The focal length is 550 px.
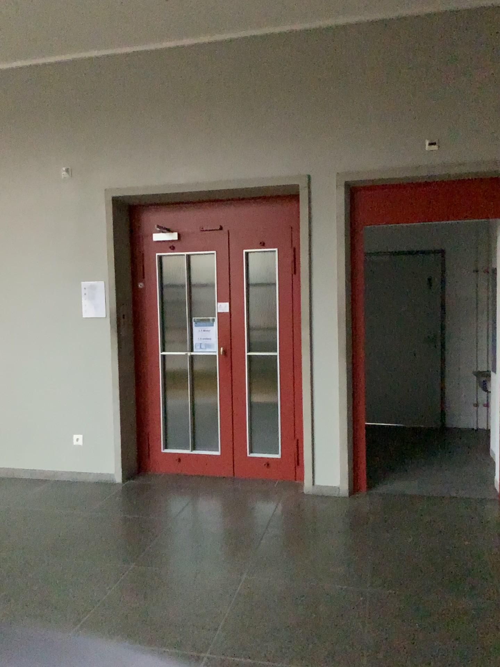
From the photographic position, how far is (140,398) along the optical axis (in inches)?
193

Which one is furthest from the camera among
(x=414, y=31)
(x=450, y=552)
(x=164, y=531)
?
(x=414, y=31)

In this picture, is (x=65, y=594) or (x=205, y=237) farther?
(x=205, y=237)

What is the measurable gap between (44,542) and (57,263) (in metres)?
2.30

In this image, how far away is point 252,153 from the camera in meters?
4.31

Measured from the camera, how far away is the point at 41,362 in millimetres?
4832

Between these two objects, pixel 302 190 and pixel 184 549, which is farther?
pixel 302 190

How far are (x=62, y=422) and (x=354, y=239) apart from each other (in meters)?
2.91

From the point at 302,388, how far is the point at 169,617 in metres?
2.24

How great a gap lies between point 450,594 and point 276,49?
384 cm

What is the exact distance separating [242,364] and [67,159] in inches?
89.8

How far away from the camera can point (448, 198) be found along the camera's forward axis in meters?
4.07

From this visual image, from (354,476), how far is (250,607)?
5.77ft

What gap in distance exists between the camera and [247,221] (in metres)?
4.61

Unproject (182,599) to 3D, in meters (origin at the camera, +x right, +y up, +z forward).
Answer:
(-0.34, -1.40, 2.82)

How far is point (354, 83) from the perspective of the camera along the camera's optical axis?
410 centimetres

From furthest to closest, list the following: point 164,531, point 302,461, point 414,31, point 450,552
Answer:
point 302,461, point 414,31, point 164,531, point 450,552

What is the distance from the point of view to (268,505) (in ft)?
13.3

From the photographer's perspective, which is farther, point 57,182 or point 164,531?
point 57,182

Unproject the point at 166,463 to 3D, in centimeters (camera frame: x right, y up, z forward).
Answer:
(-72, -121, 486)

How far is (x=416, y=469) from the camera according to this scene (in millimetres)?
4750

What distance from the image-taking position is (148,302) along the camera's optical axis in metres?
4.86

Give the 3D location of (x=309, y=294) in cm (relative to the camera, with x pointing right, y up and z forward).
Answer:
(48, 25, 433)
